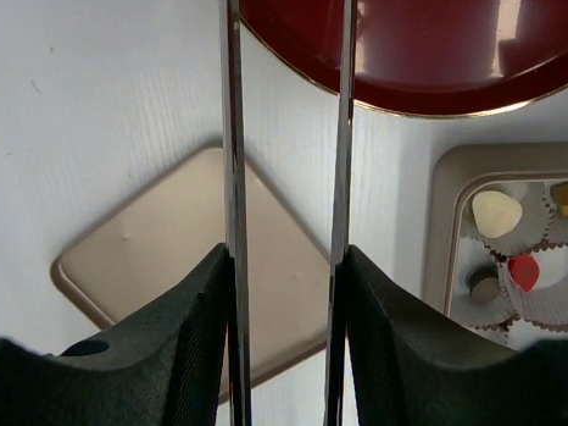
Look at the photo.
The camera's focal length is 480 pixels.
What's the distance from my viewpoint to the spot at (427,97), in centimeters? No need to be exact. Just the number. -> 29
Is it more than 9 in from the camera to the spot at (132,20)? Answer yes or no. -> yes
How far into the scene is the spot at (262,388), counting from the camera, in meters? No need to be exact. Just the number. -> 0.43
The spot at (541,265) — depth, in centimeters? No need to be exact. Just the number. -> 35
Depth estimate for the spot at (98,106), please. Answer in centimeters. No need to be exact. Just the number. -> 32
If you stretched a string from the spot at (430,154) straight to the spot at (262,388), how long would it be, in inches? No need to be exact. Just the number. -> 10
